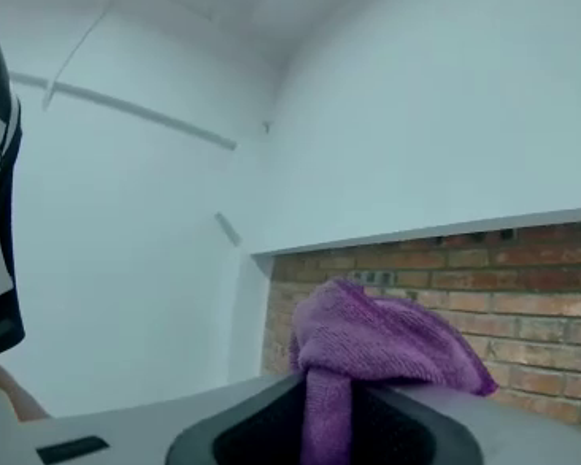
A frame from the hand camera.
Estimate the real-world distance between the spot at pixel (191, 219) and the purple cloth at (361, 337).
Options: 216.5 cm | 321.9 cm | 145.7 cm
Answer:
145.7 cm
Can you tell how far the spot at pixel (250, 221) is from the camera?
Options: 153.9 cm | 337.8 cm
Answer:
153.9 cm
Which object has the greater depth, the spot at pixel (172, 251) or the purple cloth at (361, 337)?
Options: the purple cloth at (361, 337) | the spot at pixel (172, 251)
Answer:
the spot at pixel (172, 251)
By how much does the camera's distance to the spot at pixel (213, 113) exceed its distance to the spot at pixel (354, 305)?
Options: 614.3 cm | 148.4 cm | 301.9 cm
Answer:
148.4 cm
